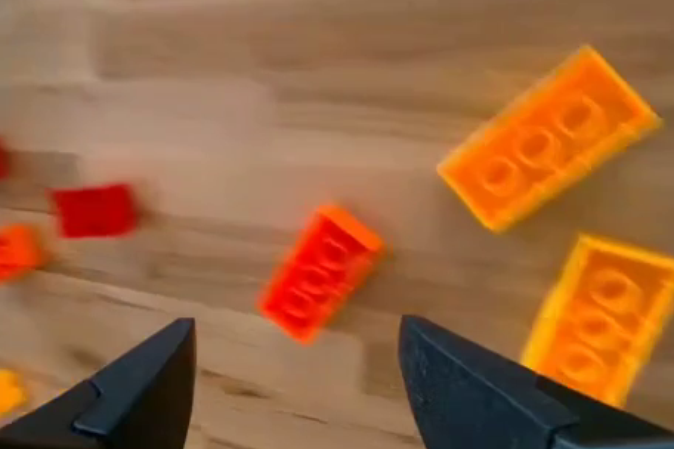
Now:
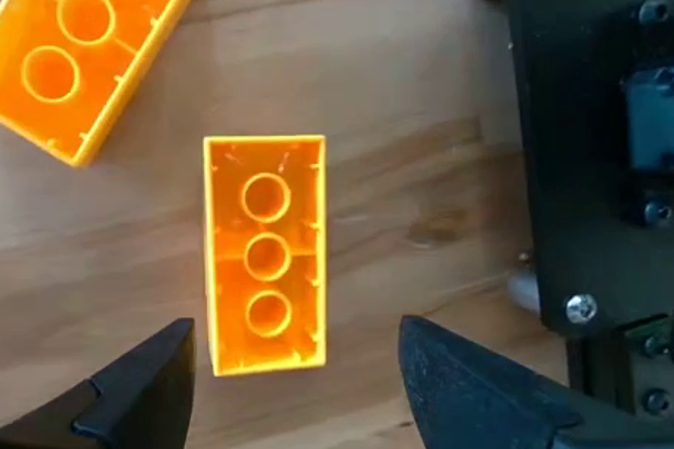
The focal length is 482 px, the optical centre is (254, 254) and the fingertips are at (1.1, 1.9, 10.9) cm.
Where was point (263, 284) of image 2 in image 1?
[585, 345]
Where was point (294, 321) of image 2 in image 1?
[600, 378]
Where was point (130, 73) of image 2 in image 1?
[547, 183]
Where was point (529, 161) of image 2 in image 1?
out of view
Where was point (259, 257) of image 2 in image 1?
[589, 326]
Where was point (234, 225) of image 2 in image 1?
[581, 298]
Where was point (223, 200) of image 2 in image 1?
[579, 282]
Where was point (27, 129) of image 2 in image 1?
[469, 199]
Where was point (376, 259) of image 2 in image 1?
out of view
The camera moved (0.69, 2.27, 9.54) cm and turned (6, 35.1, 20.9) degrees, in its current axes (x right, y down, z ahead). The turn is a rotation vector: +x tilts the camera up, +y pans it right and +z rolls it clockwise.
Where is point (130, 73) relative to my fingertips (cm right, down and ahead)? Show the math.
In image 1: (547, 183)
Lens distortion: small
With the camera's turn undone = (547, 183) rotated by (-6, -35.1, -20.9) degrees = (198, 205)
Shift in y = 205 − 73 = 132 px
Pixels from centre = 205 − 254 = -49 px
Depth = (focal length × move down − pixels from centre × move ahead) / shift = (482 × 2.27 − (-49) × 9.54) / 132 = (1094.14 − (-467.46)) / 132 = 1561.6 / 132 = 11.8 cm
Right of the camera = (x − centre x) × depth / focal length = (130 − 254) × 11.8 / 482 = -3.0 cm
Down from the camera = (y − centre y) × depth / focal length = (73 − 254) × 11.8 / 482 = -4.4 cm
Offset = (right, down, depth) − fingertips = (-3.0, -4.4, 11.8) − (1.1, 1.9, 10.9) = (-4.1, -6.3, 0.9) cm
Between the fingers? no
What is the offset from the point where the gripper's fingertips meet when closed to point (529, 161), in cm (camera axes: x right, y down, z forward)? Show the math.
In image 1: out of view, so can't triangulate
Estimated depth ≈ 14.2 cm
Right of the camera = (x − centre x) × depth / focal length = (529 − 254) × 14.2 / 482 = 8.1 cm
Down from the camera = (y − centre y) × depth / focal length = (161 − 254) × 14.2 / 482 = -2.7 cm
Offset = (right, down, depth) − fingertips = (8.1, -2.7, 14.2) − (1.1, 1.9, 10.9) = (7.0, -4.6, 3.3) cm
Between the fingers? no
